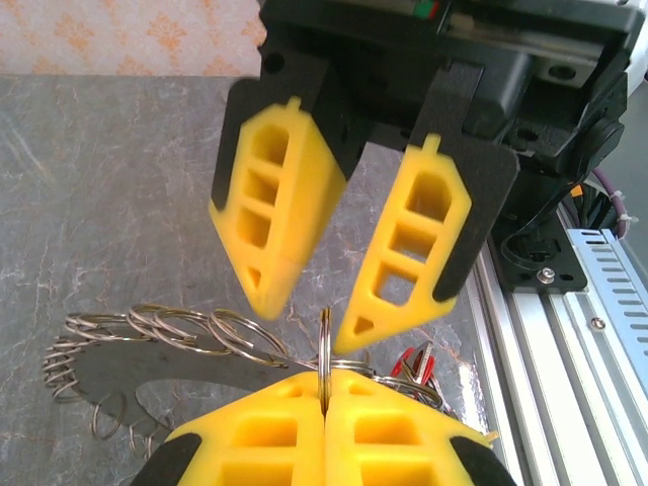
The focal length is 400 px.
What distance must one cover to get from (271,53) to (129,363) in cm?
10.3

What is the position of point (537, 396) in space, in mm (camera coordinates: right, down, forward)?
(154, 108, 279)

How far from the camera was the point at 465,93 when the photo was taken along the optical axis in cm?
9.1

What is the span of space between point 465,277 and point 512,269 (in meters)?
0.269

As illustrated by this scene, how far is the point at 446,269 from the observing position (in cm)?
9.7

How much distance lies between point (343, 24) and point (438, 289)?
71 mm

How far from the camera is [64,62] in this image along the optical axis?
62.6 centimetres

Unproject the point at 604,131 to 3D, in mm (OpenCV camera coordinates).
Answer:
(198, -78, 273)

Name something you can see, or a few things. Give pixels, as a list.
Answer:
- keys (414, 362)

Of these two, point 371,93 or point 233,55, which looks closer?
point 371,93

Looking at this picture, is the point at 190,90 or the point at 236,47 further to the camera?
the point at 236,47

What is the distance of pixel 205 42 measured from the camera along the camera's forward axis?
0.589m

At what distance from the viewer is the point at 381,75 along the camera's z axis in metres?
0.110

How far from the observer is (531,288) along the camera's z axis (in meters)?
0.325

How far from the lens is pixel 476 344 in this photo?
30.3cm

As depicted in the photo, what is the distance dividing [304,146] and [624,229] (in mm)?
393

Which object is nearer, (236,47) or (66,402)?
(66,402)

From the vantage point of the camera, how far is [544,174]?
32.0cm
